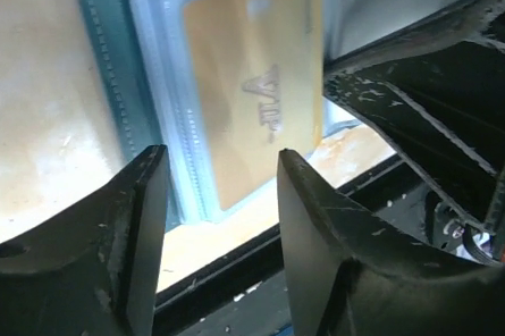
If the jaws kept going straight ahead, would they pass within 17 millimeters of the yellow card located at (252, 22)?
Answer:
No
Measured only along the gripper's pointing direction, how far away from the fingertips is the yellow card?
Answer:
34 millimeters
